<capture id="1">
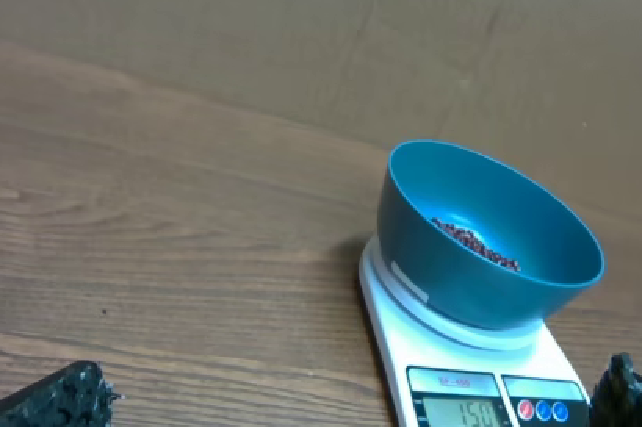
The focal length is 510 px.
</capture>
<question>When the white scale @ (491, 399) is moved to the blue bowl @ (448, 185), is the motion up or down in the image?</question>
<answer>Up</answer>
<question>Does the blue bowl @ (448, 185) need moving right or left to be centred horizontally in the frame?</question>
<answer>Left</answer>
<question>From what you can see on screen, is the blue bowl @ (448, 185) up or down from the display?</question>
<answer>Up</answer>
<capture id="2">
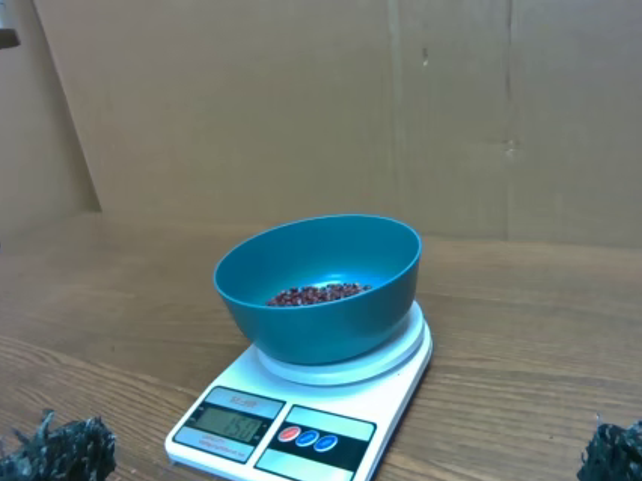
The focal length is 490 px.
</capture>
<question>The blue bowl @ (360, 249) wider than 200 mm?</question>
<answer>No</answer>
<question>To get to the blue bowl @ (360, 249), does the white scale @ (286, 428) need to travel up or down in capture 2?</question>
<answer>Up</answer>
